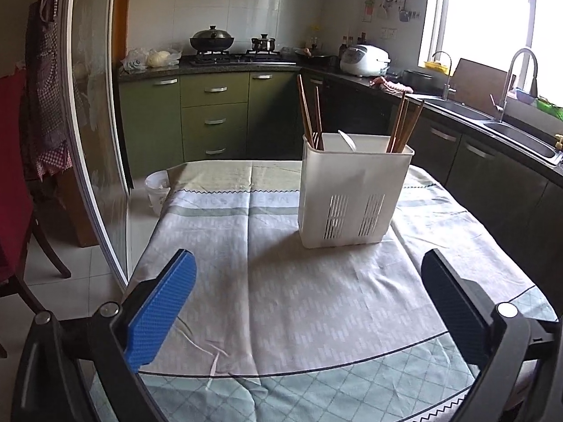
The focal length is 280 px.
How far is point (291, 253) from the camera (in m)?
0.385
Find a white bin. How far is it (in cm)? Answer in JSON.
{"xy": [158, 181], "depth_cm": 149.5}
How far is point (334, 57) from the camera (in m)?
2.039
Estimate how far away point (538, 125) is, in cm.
105.1
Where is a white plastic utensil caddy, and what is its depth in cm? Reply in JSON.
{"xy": [348, 191], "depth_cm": 35.4}
